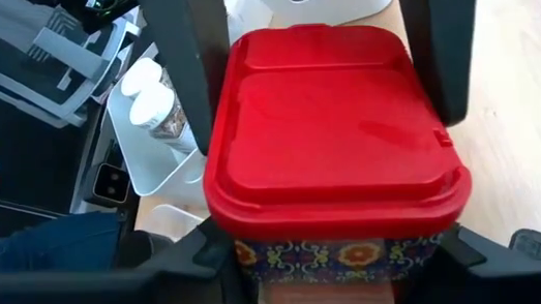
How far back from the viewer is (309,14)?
352 millimetres

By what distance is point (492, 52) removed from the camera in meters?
0.267

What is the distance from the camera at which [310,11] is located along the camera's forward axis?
348mm

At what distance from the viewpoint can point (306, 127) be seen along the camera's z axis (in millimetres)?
63

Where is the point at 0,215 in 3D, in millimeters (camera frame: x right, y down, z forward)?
(-1300, 306, 1659)

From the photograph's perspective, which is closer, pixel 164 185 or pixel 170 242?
pixel 170 242

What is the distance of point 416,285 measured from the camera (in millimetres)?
75

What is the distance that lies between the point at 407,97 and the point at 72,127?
6.804ft

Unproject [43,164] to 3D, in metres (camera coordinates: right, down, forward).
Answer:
(-1.169, 0.066, 1.764)

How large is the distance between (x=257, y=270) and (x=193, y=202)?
28.1cm

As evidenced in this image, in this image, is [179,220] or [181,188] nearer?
[179,220]

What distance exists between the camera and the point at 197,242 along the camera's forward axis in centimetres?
6.8

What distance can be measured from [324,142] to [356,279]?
0.031m

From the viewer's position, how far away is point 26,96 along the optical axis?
1486mm

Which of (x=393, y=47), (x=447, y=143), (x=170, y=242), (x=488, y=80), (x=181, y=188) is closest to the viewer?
(x=447, y=143)

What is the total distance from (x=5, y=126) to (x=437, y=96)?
203.1 centimetres

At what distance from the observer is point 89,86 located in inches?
59.29

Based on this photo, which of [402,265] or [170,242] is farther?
[170,242]

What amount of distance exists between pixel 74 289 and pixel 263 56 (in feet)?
0.206

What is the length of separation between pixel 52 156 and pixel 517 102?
6.677 feet

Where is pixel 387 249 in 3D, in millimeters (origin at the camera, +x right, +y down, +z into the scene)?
(21, 18, 61)

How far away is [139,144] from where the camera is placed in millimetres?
386

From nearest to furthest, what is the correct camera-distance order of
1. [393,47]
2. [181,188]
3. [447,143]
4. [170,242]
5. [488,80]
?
[447,143], [393,47], [170,242], [488,80], [181,188]
